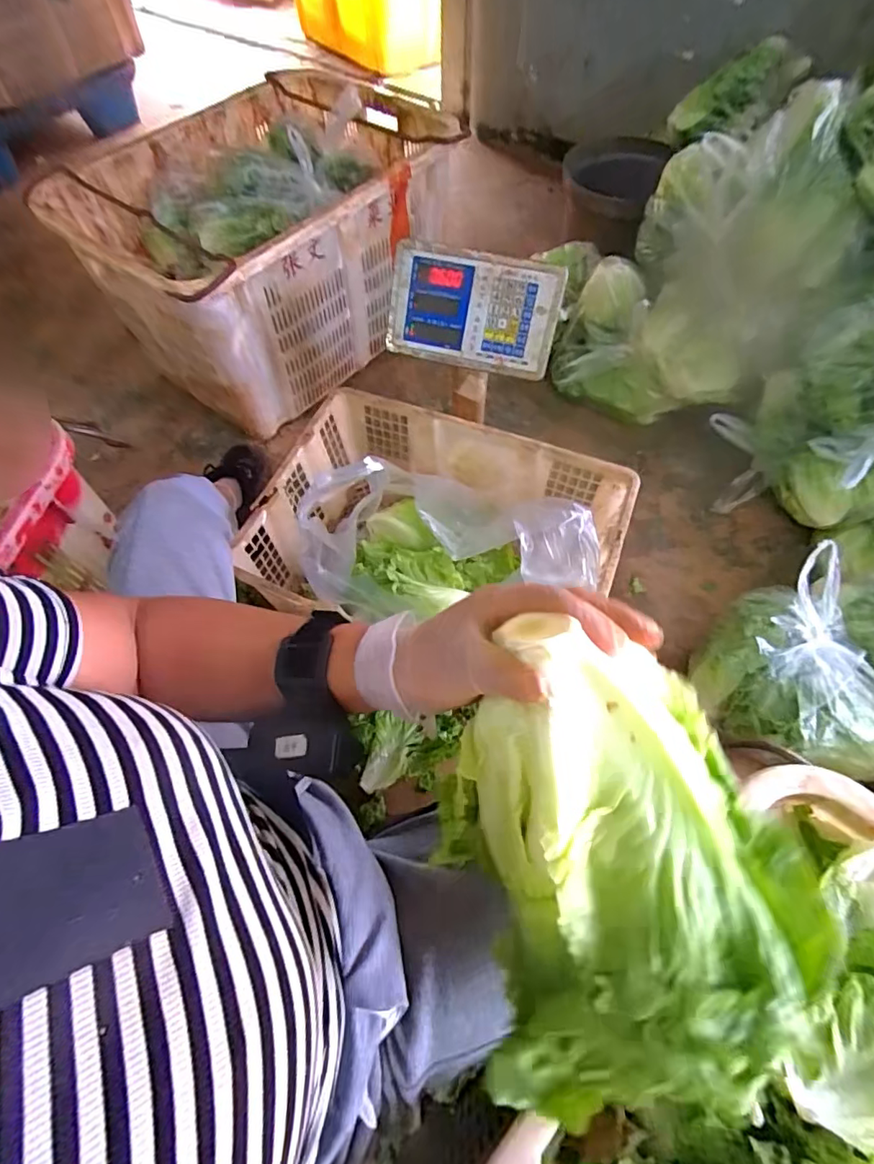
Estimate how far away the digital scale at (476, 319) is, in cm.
78.5
